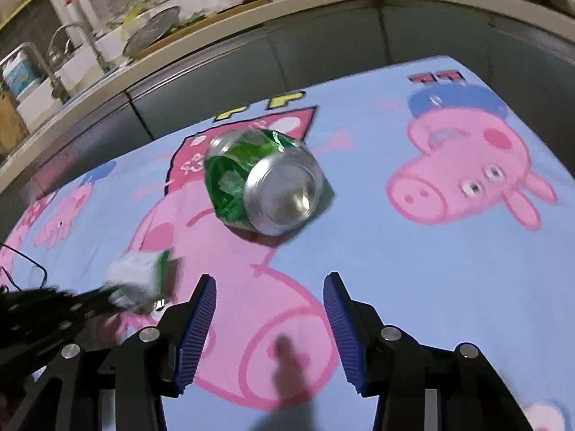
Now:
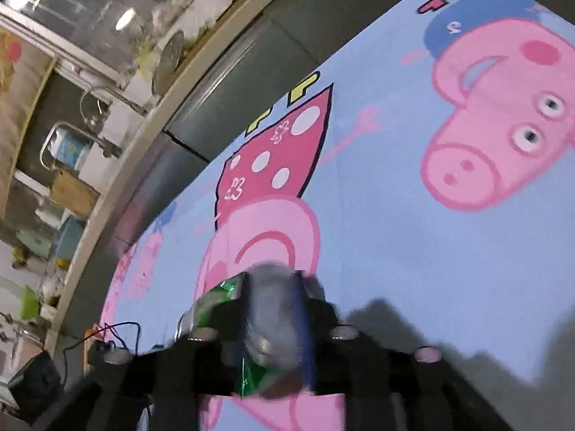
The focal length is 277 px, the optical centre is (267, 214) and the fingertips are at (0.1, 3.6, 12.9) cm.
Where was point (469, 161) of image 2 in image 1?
[426, 191]
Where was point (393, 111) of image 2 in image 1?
[369, 141]
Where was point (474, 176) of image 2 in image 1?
[428, 201]
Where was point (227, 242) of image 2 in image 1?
[179, 207]
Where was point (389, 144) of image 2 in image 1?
[361, 163]
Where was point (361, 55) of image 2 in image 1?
[349, 92]
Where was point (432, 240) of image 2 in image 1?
[388, 237]
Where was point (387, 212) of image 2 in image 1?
[352, 211]
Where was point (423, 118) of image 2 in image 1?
[393, 153]
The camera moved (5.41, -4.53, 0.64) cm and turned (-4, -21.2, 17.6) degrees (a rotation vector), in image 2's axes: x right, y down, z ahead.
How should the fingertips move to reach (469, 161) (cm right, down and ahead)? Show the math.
In image 1: (426, 191)
Lens distortion: too large to triangulate
Depth ≈ 12.7 cm
Right of the camera ≈ 11.8 cm
Down from the camera ≈ -3.0 cm
Offset = (right, down, depth) - fingertips = (11.8, -3.0, 12.7) - (0.1, 3.6, 12.9) = (11.7, -6.6, -0.2) cm
Would closing now pinch that exact spot? no
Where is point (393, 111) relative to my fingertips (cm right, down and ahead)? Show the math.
In image 1: (369, 141)
Lens distortion: too large to triangulate
Depth ≈ 18.9 cm
Right of the camera ≈ 9.8 cm
Down from the camera ≈ -8.0 cm
Offset = (right, down, depth) - fingertips = (9.8, -8.0, 18.9) - (0.1, 3.6, 12.9) = (9.7, -11.6, 6.0) cm
Would closing now pinch that exact spot? no
